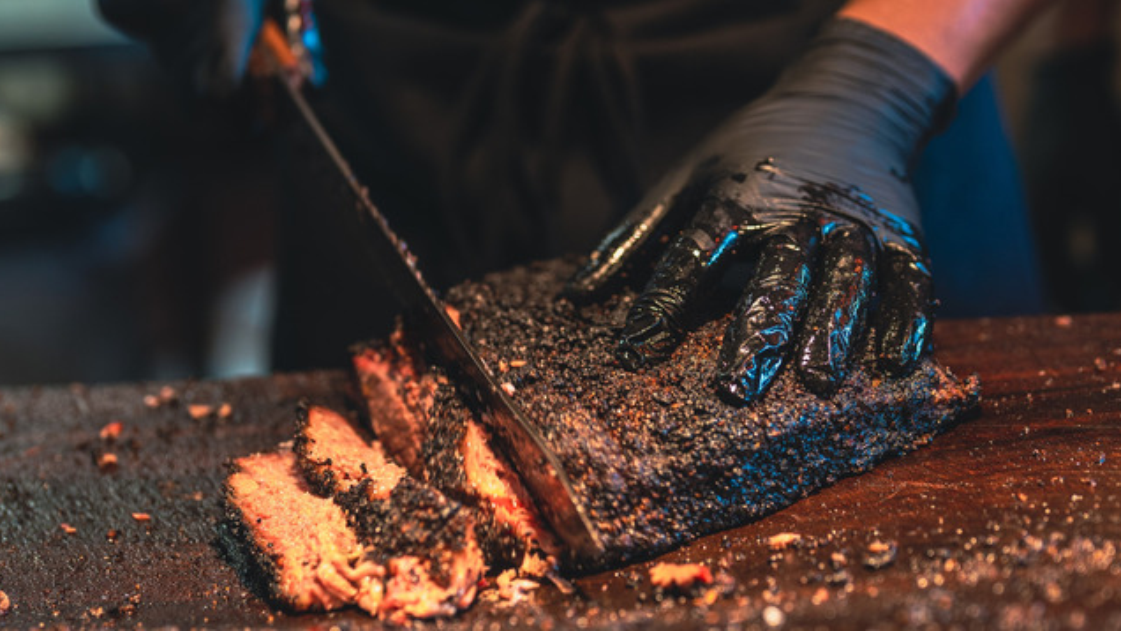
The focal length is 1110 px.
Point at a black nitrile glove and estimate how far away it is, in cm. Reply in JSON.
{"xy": [795, 221], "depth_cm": 52.0}
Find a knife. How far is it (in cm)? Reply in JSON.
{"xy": [438, 319], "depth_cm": 50.5}
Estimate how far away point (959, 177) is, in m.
0.684
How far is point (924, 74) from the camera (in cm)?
58.4
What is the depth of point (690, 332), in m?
0.505
